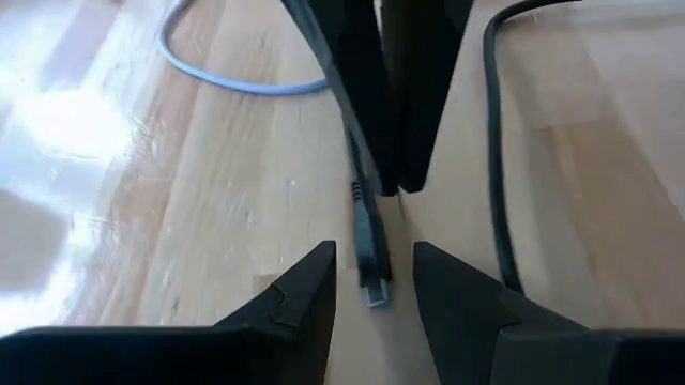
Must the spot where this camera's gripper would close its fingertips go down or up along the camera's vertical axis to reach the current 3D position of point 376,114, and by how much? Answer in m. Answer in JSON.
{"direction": "up", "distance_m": 0.038}

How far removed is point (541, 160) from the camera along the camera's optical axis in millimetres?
122

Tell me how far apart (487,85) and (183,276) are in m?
0.141

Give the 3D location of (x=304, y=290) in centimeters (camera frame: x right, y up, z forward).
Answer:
(-0.8, -2.0, 7.2)

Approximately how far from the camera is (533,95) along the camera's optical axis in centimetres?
13.6

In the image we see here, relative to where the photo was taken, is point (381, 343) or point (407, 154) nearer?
point (407, 154)

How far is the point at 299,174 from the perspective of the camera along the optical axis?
0.141 meters

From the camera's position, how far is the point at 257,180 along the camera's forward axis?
0.473 feet

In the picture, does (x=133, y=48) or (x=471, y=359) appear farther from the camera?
(x=133, y=48)

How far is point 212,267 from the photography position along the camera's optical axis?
0.421ft

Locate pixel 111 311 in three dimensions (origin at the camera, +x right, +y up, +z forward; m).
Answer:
(-0.087, -0.043, 0.128)

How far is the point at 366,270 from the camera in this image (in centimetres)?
11.2

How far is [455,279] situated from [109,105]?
20.9cm

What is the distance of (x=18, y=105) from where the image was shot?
21.6 centimetres

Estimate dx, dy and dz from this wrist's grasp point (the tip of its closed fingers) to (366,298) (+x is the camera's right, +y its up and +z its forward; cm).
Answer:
(-0.3, -1.4, 0.1)

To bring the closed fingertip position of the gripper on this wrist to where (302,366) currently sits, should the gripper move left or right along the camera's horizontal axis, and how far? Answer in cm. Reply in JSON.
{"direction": "left", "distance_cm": 1.7}

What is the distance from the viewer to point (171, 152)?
0.164m

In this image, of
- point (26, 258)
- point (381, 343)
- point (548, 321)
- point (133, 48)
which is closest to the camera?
point (548, 321)

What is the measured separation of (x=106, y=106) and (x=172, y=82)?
0.136 feet

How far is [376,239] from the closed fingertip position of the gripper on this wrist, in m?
0.009

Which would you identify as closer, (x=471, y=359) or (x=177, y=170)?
(x=471, y=359)

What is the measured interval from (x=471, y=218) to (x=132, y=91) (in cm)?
19.5

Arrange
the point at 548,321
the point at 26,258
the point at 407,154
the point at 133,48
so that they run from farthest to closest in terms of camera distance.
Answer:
the point at 133,48
the point at 26,258
the point at 407,154
the point at 548,321

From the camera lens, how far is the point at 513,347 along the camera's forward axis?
55 millimetres

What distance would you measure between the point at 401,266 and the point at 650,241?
73 mm

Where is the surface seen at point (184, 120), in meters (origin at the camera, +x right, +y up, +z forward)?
(-0.081, 0.038, 0.173)
